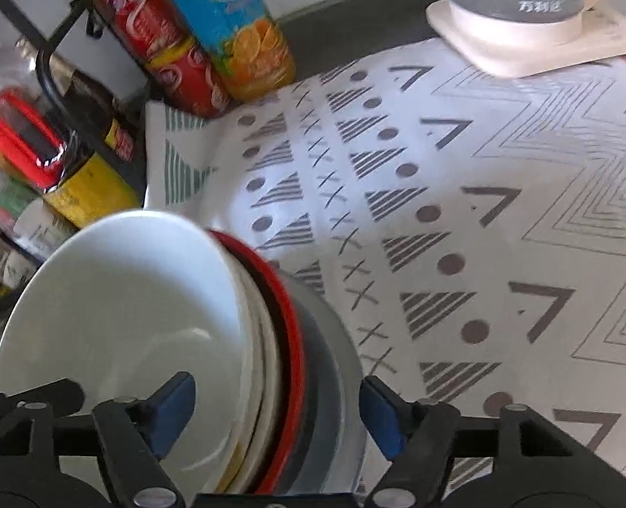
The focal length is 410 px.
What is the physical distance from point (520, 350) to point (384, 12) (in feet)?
1.30

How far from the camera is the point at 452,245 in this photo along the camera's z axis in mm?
259

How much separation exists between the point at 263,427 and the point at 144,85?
0.45 m

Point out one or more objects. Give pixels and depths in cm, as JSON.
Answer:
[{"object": "patterned cloth", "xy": [510, 230], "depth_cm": 25.0}]

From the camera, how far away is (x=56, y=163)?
289mm

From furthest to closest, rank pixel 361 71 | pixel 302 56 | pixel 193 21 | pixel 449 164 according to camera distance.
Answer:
pixel 302 56 → pixel 361 71 → pixel 193 21 → pixel 449 164

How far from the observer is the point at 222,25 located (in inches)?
13.28

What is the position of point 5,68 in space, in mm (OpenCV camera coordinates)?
(-243, -159, 234)

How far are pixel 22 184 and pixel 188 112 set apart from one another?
0.660 ft

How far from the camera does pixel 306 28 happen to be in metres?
0.42

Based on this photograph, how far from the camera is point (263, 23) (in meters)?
0.36

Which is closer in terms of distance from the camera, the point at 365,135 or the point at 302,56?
the point at 365,135

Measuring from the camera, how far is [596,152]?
256 mm

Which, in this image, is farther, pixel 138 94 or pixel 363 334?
pixel 138 94

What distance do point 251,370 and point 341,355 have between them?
0.287ft

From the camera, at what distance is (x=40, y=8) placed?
1.024 ft

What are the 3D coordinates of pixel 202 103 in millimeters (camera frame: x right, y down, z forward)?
(-119, -170, 419)

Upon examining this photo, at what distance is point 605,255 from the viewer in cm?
21.9
